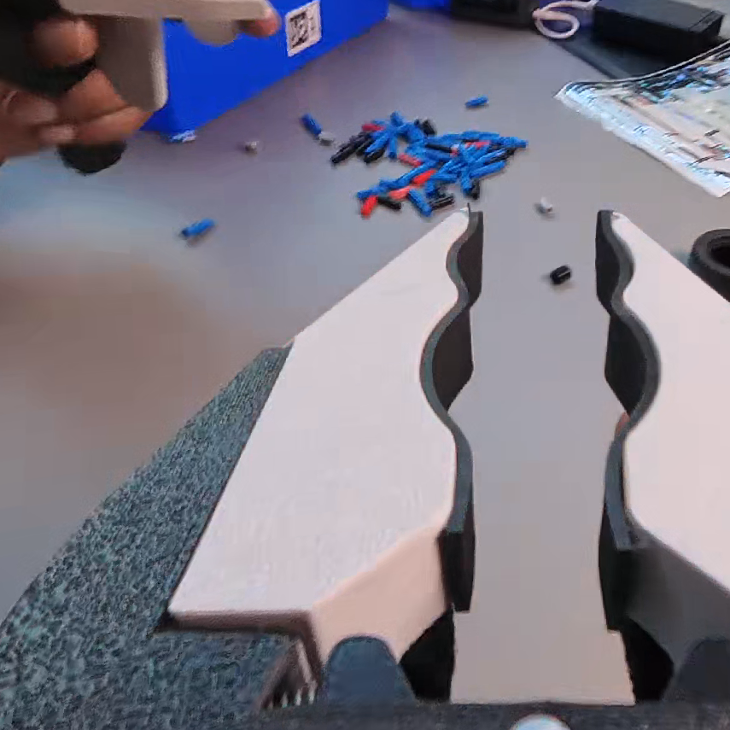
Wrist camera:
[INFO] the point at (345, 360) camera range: 9.7 cm
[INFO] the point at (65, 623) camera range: 7.4 cm
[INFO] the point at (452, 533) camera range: 7.3 cm
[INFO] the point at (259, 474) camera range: 8.4 cm
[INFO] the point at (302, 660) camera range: 7.0 cm
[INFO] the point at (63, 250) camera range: 36.9 cm
